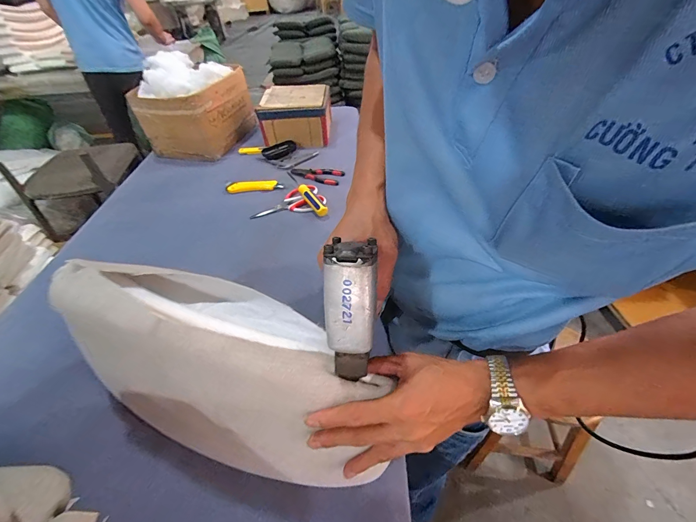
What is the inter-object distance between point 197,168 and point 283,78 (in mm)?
1311

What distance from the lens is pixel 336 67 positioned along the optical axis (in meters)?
2.082

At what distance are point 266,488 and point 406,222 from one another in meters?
0.357

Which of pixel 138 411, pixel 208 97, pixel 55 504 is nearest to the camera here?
pixel 55 504

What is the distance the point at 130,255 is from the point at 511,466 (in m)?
1.285

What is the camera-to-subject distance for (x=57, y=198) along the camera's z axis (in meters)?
1.789

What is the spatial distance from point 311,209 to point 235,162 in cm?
39.3

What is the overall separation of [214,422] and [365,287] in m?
0.250

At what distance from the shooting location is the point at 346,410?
0.916 ft

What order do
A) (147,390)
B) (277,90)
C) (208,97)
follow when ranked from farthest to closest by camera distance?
1. (277,90)
2. (208,97)
3. (147,390)

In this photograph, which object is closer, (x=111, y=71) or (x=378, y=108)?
(x=378, y=108)

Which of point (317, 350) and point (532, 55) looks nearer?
point (532, 55)

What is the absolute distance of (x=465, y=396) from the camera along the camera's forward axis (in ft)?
0.904

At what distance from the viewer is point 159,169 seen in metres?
1.010

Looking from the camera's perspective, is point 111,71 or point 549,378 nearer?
point 549,378

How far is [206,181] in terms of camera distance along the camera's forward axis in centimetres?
97.9

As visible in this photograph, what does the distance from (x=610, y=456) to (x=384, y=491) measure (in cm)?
100.6

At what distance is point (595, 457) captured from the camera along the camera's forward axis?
95.1 centimetres

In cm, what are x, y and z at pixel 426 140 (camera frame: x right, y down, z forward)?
(6.2, -9.5, 25.0)

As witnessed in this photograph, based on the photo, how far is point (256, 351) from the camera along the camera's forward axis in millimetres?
290

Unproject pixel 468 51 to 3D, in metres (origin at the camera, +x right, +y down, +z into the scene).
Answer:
(0.070, -0.122, 0.184)

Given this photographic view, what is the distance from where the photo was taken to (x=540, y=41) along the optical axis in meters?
0.149

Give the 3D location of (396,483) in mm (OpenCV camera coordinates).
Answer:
(59, 270, 384)
